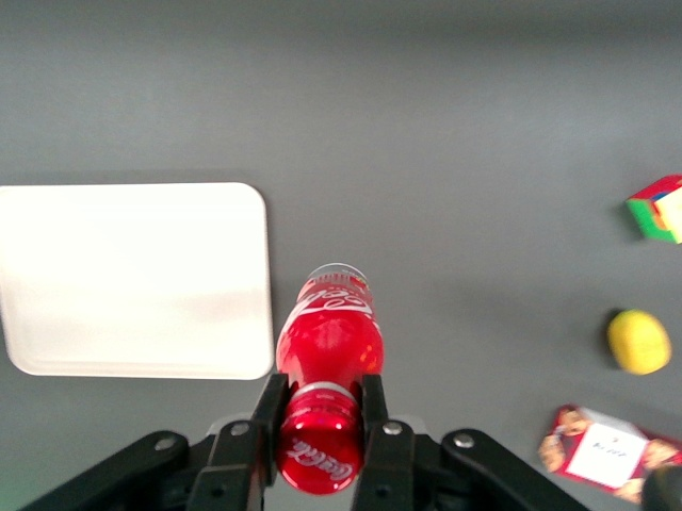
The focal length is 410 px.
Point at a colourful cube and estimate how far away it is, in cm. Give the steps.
Location: (654, 207)
Opposite edges: (654, 182), (654, 237)
Span in the image = 237 - 182 = 55 px
Actual span ≈ 6.6 cm
Depth = focal length · actual span / span in the image = 410 · 6.6 / 55 = 49.2 cm
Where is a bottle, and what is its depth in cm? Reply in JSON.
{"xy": [330, 345], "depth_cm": 15.9}
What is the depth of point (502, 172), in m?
0.50
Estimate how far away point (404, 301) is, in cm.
53.0
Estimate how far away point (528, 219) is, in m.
0.51
